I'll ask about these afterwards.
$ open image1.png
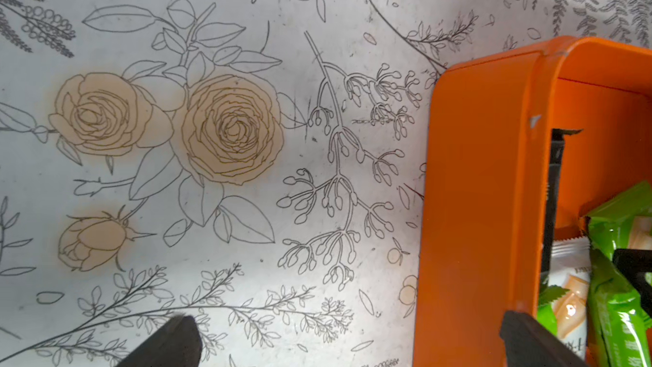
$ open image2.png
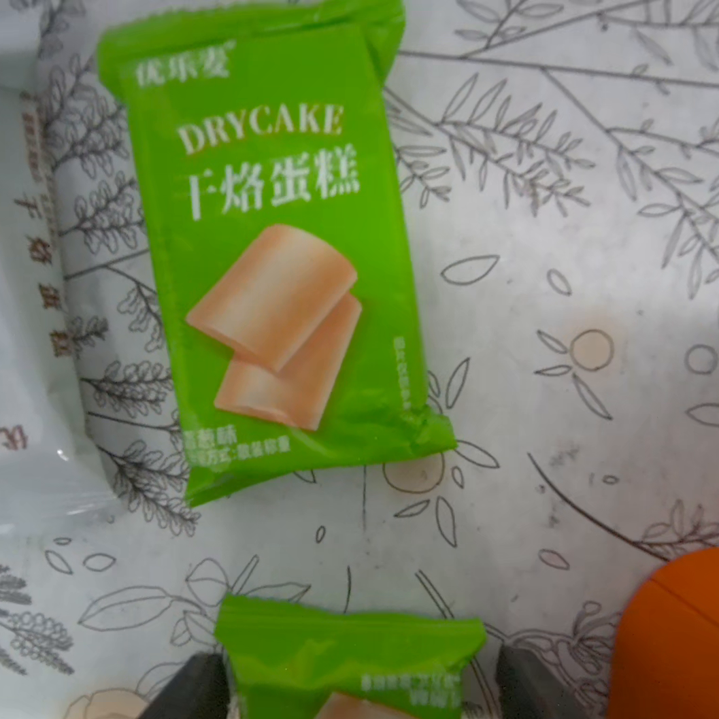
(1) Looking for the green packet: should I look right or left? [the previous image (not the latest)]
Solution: right
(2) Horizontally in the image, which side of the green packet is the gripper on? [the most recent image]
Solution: right
